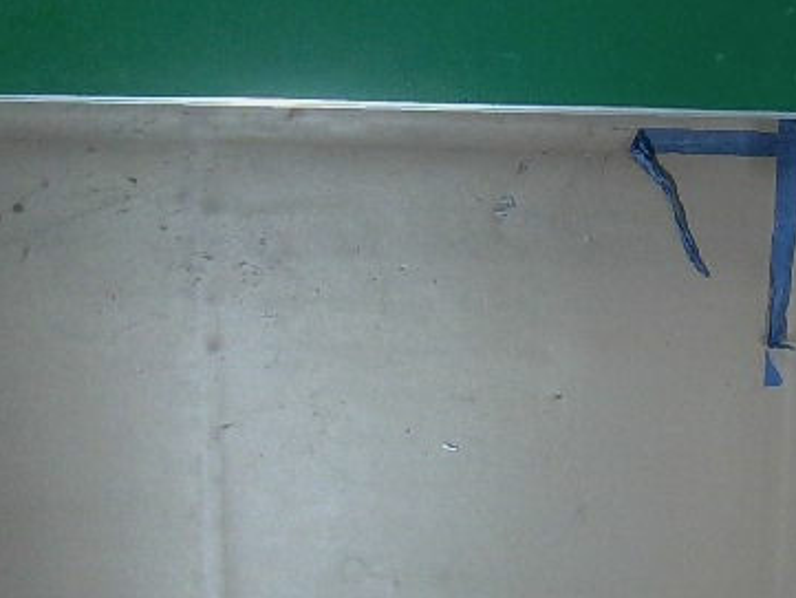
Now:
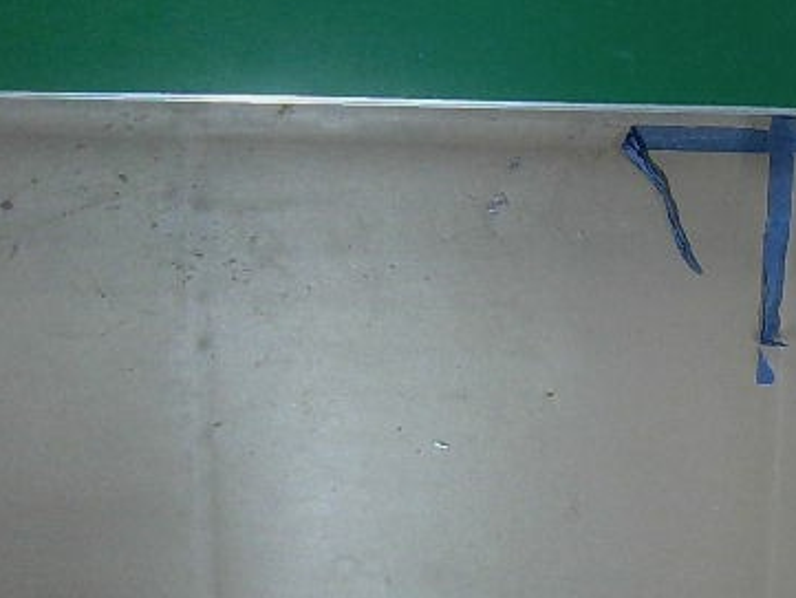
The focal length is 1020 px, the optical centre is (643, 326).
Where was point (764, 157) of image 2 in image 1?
[771, 160]
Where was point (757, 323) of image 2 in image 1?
[765, 325]
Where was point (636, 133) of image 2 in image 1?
[644, 136]
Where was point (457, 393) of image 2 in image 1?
[465, 396]
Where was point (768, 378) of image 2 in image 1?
[775, 380]
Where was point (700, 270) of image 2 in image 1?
[707, 272]
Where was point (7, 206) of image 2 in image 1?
[18, 209]
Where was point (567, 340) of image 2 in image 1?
[575, 343]
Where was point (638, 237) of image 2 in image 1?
[645, 240]
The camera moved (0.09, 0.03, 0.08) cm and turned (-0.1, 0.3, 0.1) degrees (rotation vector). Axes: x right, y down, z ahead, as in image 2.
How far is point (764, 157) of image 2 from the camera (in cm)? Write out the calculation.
Same point in image 1: (771, 160)
Lens distortion: small
Without the rotation = (771, 160) rotated by (0.1, -0.3, -0.1) degrees = (765, 158)
Disparity in x = 765 − 764 = 1 px, too small to triangulate
Depth by eye ≈ 42.2 cm
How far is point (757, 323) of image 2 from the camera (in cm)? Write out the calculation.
Same point in image 1: (765, 325)
Lens distortion: small
Without the rotation = (765, 325) rotated by (0.1, -0.3, -0.1) degrees = (760, 323)
Disparity in x = 760 − 757 = 3 px, too small to triangulate
Depth by eye ≈ 43.3 cm
